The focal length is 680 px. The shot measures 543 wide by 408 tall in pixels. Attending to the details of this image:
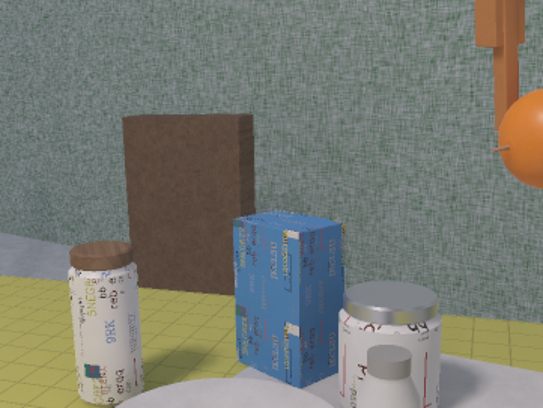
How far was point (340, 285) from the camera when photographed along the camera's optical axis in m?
0.660

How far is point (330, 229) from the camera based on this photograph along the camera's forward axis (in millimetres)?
639

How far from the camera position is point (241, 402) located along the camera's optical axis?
597 millimetres

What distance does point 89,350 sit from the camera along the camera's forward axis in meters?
0.596

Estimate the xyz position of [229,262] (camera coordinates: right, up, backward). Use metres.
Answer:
(-0.154, -0.216, -2.461)

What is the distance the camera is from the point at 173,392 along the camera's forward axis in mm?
606

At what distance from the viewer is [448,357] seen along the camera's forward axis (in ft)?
2.330

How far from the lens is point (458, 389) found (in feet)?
2.092

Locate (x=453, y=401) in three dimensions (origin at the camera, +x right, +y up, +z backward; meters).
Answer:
(0.166, -0.180, -0.614)

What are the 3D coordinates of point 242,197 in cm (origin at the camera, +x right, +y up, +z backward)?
(-10.3, 2.0, -243.0)

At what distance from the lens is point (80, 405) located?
61.4cm

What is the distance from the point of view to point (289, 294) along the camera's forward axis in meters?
0.631
